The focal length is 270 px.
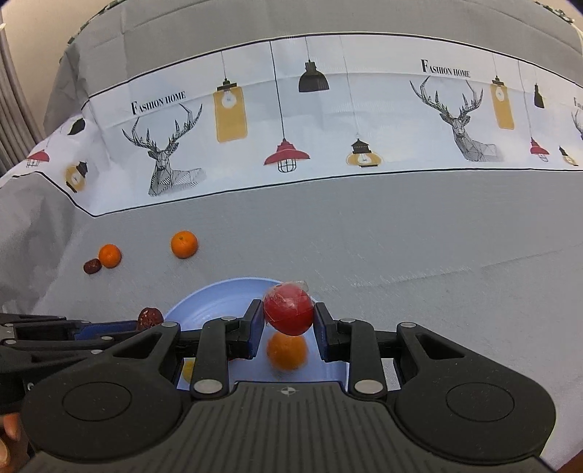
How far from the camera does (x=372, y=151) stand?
463mm

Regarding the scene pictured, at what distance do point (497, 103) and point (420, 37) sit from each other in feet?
0.780

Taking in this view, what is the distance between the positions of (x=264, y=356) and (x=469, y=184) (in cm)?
42.0

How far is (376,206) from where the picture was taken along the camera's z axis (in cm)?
37.8

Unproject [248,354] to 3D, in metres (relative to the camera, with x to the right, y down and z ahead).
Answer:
(-0.016, 0.042, 0.097)

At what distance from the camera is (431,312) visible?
0.845 feet

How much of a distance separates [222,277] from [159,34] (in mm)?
527

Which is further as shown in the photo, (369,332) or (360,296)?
(360,296)

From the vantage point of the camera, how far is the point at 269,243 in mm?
359

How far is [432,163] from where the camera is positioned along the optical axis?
0.436 meters

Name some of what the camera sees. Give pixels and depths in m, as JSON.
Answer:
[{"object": "orange", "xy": [286, 352], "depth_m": 0.223}]

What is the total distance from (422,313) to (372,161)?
0.951 ft

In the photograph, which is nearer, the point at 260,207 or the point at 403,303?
the point at 403,303

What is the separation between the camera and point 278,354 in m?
0.225

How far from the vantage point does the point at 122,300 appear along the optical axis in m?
0.319

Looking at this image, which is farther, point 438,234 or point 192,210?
point 192,210

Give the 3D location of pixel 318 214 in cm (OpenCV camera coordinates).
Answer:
(4.1, -4.1, 38.2)

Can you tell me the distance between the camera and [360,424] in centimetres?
4.5
